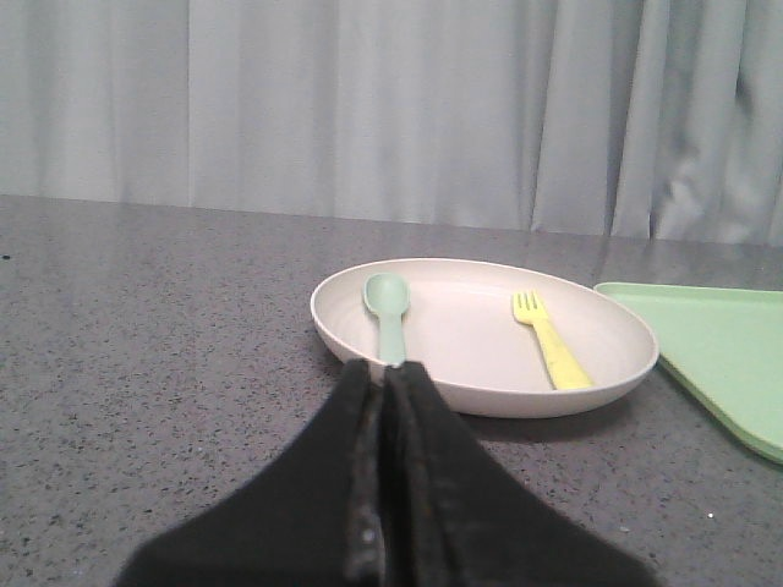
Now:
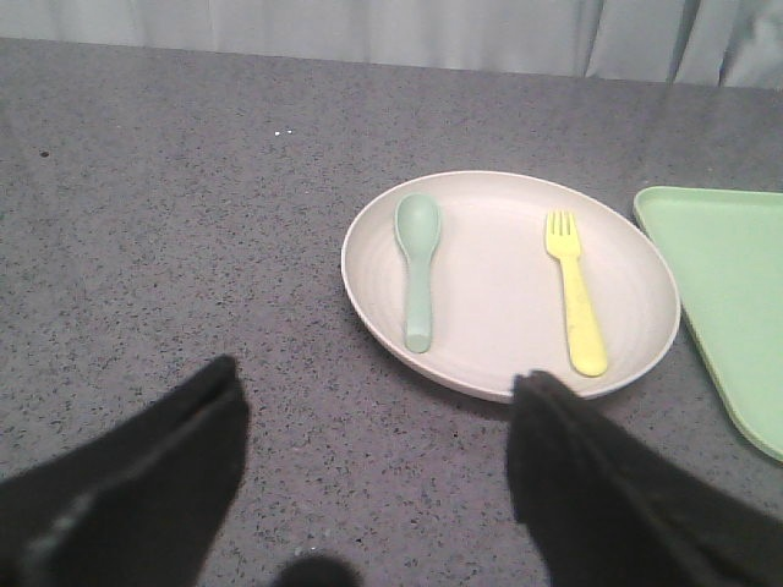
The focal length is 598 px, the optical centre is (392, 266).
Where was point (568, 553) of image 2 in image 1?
on the gripper
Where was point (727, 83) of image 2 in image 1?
[658, 237]
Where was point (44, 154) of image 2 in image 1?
[5, 257]
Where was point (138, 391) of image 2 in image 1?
[73, 417]
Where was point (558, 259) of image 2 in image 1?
[529, 324]
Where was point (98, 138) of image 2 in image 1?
[64, 250]
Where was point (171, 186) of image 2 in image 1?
[134, 279]
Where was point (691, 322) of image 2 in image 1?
[672, 364]
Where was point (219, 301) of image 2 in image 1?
[175, 352]
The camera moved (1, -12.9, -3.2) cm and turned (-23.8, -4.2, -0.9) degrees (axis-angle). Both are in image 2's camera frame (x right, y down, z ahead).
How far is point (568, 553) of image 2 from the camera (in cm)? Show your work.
Same point in image 1: it moves with the camera, so can't triangulate
Depth by eye ≈ 9.1 cm
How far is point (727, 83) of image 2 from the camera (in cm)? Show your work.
Same point in image 1: (658, 237)
Lens distortion: small
Corrected for the turn = (658, 237) rotated by (23.8, 4.2, 0.9) degrees = (751, -35)
Shift in y = -35 - 83 = -118 px
Pixels from centre = -35 - 266 = -301 px
Depth = (focal length * move down - pixels from centre * move ahead) / shift = (598 * (-12.9) - (-301) * (-3.2)) / (-118) = (-7714.2 - 963.2) / (-118) = -8677.4 / (-118) = 73.5 cm
